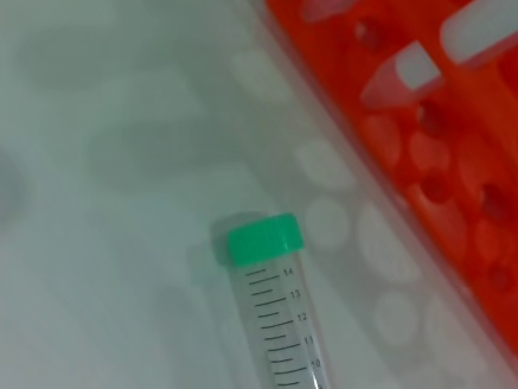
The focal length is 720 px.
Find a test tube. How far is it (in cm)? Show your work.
Position in the image: (268, 276)
Edges: (243, 320), (311, 306)
Span in pixels = sqrt((311 - 243)^2 + (320 - 306)^2) = 69 px
Physical span: about 1.9 cm
Distance from the camera = focal length * physical span / span in pixels = 720 * 1.9 / 69 = 19.8 cm
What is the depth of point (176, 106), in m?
0.22
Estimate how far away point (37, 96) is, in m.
0.20
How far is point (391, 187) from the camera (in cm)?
23.7
